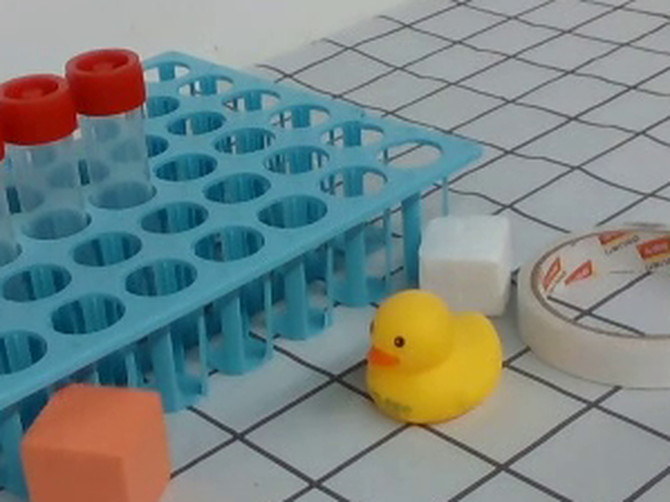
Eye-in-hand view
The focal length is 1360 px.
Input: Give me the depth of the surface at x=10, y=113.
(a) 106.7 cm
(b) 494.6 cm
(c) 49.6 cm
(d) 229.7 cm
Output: c
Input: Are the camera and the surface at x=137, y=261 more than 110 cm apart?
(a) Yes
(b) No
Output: b
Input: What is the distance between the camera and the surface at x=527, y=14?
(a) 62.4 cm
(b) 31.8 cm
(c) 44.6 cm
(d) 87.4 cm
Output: d
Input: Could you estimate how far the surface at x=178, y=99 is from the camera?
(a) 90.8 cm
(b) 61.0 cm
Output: b
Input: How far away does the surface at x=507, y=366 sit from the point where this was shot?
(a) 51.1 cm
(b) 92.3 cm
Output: a
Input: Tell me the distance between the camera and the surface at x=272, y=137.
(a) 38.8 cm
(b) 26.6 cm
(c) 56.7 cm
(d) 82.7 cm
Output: c
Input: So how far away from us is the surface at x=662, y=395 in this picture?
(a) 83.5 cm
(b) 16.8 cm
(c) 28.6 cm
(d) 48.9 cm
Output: d
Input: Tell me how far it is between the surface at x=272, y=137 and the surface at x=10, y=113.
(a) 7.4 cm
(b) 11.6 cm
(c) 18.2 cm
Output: b
